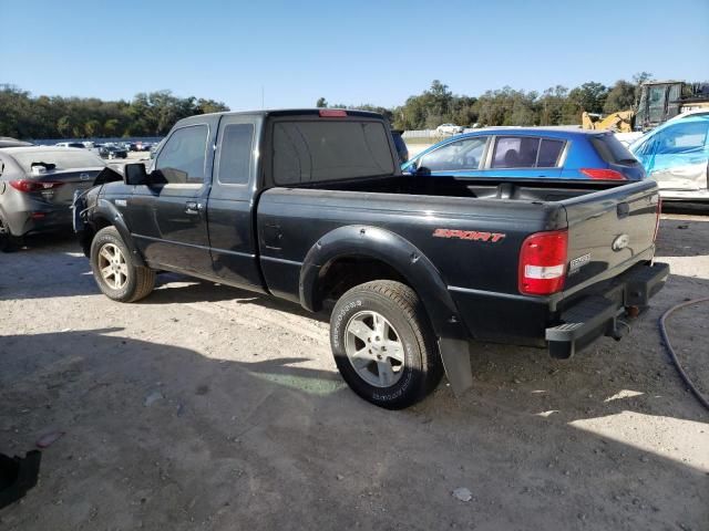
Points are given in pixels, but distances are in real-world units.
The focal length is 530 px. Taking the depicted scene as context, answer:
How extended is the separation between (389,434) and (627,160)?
4865 mm

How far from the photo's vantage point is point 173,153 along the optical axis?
4824 millimetres

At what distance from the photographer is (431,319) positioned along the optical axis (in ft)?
9.87

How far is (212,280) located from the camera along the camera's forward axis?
4645mm

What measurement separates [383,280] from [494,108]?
82.1 meters

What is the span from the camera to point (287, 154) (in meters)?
4.11

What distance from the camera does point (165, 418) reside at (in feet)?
11.0

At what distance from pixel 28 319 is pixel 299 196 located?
3.43 m

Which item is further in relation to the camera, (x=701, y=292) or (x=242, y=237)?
(x=701, y=292)

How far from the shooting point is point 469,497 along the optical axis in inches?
101

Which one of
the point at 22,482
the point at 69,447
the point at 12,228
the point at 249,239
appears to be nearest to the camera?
the point at 22,482

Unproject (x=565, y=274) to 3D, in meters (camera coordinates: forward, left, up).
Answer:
(2.65, -1.06, -0.05)

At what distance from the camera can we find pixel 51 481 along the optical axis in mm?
2773

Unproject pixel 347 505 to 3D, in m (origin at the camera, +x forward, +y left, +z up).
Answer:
(2.55, 0.03, -1.16)

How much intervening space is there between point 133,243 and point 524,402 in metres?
3.88

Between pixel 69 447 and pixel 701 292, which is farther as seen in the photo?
pixel 701 292

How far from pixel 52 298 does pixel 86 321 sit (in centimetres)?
115

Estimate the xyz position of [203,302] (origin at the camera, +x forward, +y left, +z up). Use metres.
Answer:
(5.56, 1.60, -0.39)

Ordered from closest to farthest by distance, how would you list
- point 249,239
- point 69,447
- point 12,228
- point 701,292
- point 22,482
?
1. point 22,482
2. point 69,447
3. point 249,239
4. point 701,292
5. point 12,228

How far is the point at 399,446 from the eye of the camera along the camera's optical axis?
2994 millimetres

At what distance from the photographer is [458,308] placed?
9.49 ft

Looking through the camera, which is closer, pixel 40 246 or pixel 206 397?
pixel 206 397

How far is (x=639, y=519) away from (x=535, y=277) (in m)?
1.18
